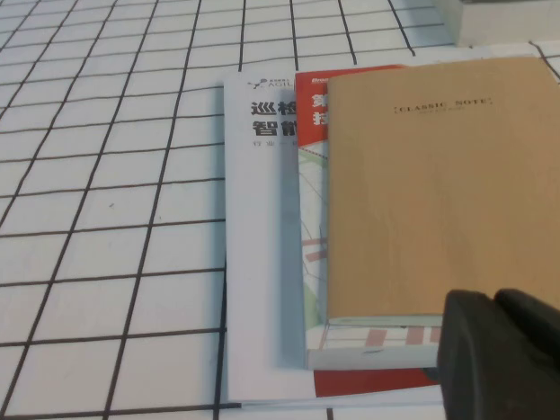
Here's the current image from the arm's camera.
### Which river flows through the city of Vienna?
The Danube flows through the city of Vienna.

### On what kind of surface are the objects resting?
A white tiled surface

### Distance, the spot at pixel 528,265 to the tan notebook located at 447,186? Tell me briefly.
Somewhere around 65 millimetres.

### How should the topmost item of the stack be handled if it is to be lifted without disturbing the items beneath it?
Grip it by its edges and lift gently

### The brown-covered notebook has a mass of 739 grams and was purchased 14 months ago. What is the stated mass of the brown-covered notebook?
739 grams

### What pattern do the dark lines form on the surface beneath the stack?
The dark lines form a grid of rectangles.

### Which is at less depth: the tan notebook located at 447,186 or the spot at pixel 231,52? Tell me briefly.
The tan notebook located at 447,186 is closest.

